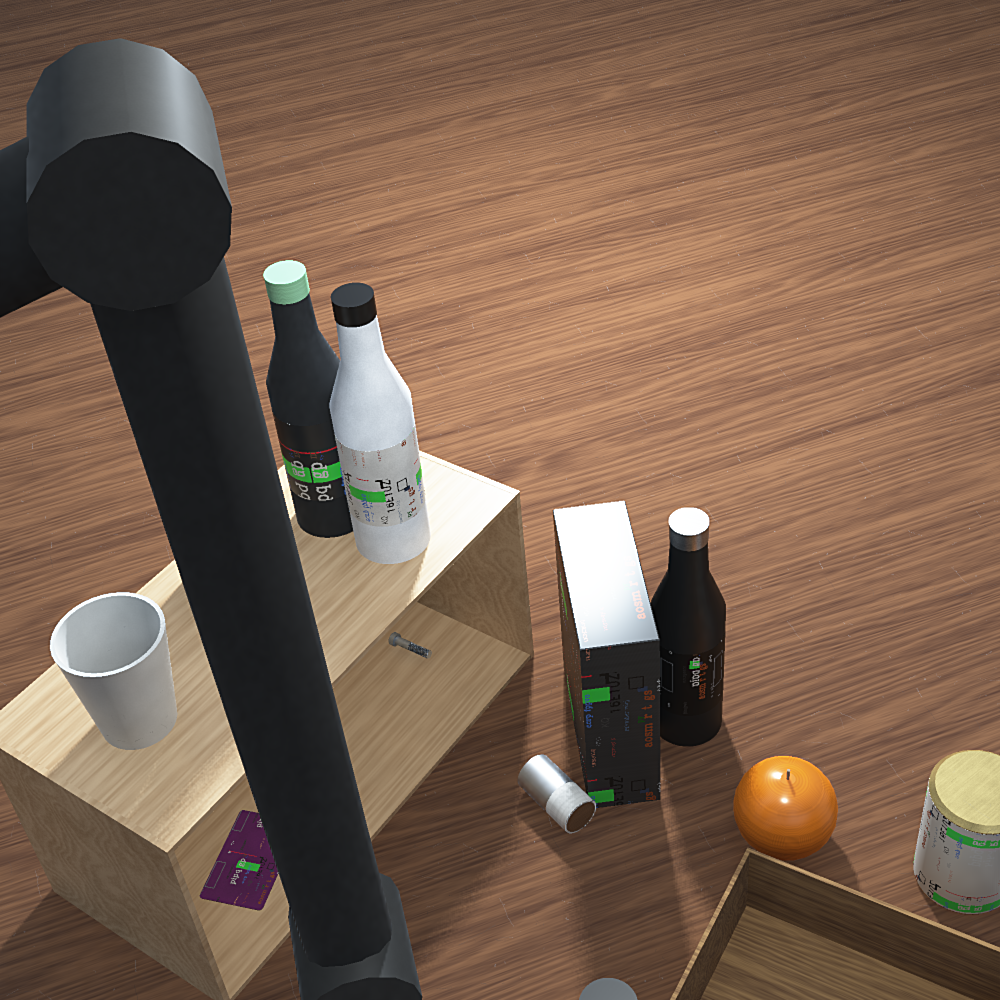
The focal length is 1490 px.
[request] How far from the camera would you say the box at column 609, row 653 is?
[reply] 109.2 centimeters
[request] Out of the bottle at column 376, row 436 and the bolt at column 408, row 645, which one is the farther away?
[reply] The bolt
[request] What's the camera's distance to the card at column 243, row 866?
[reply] 119.2 centimeters
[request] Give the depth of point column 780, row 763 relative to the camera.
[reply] 114.7 centimeters
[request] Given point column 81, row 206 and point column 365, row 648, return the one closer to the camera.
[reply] Point column 81, row 206
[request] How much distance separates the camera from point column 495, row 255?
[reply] 183.9 centimeters
